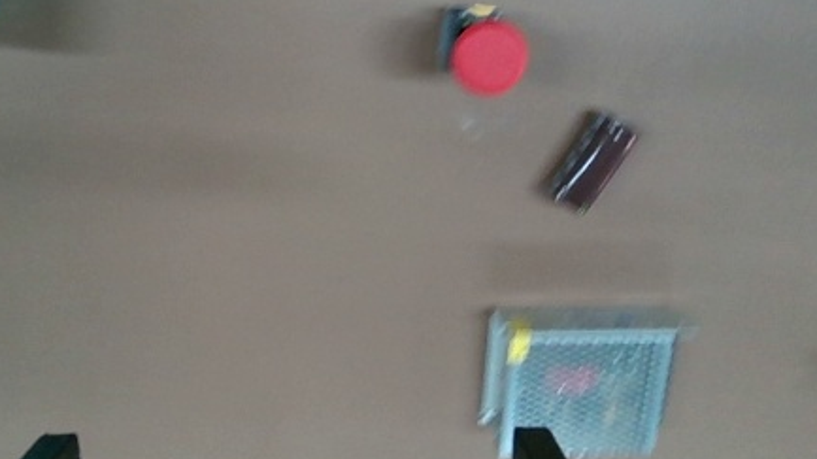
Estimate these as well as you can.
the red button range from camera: 37.2 centimeters
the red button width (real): 3.9 centimeters
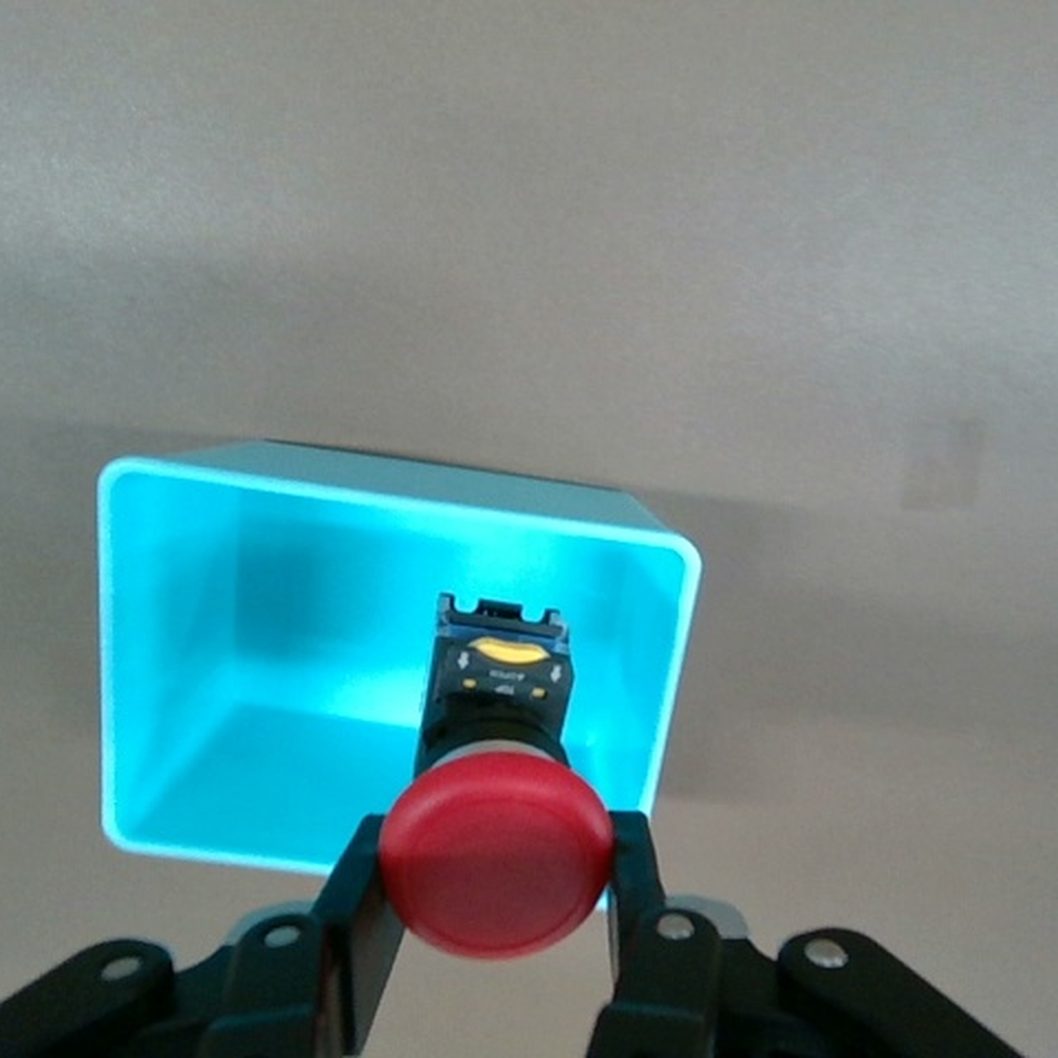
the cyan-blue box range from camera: 27.8 centimeters
